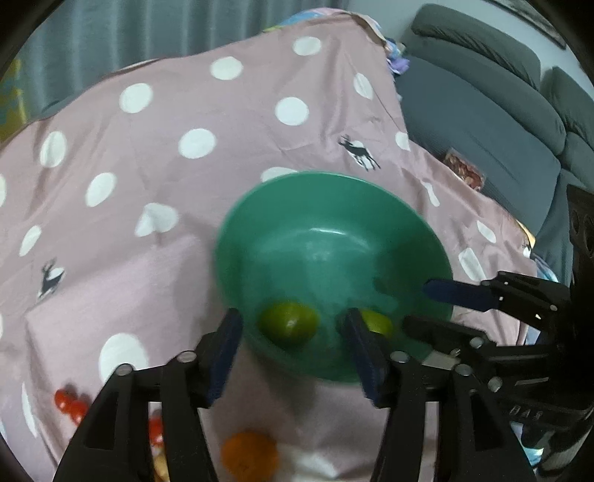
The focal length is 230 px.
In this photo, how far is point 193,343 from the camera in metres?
0.169

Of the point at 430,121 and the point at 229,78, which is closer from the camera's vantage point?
the point at 229,78

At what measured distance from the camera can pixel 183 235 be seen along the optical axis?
0.223m

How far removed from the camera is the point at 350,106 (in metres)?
0.410

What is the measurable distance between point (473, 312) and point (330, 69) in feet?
1.732

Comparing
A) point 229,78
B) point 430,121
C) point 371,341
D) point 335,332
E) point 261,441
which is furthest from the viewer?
point 430,121

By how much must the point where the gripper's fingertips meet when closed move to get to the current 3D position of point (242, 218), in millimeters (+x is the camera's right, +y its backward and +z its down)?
(-46, -68, -65)

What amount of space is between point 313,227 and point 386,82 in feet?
1.545

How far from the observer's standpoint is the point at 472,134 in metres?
0.417

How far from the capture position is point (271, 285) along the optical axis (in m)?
0.226

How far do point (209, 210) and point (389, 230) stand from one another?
0.747 feet

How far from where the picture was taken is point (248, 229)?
0.698ft

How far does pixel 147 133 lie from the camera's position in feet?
1.039

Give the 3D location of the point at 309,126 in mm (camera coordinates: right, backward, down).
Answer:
(28, -410, -256)

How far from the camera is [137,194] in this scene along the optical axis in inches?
11.34

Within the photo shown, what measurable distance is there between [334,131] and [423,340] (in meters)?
0.430

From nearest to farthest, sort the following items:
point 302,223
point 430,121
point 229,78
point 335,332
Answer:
1. point 335,332
2. point 302,223
3. point 229,78
4. point 430,121

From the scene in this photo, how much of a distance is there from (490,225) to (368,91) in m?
0.440

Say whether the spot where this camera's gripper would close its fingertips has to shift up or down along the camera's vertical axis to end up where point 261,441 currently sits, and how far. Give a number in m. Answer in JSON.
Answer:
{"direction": "down", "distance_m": 0.099}

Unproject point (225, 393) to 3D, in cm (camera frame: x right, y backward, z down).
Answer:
(-5.4, -14.9, 11.0)

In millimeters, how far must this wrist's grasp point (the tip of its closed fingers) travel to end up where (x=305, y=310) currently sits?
53

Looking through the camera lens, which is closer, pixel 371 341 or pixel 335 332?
pixel 371 341

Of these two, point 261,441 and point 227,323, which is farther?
point 261,441

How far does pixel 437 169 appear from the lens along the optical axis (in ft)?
1.532

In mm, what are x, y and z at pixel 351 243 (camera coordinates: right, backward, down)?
(68, -272, -13)

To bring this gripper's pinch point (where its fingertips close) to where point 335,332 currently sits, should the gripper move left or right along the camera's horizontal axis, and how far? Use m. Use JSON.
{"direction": "right", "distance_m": 0.039}

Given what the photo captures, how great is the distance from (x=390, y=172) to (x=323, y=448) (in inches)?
18.74
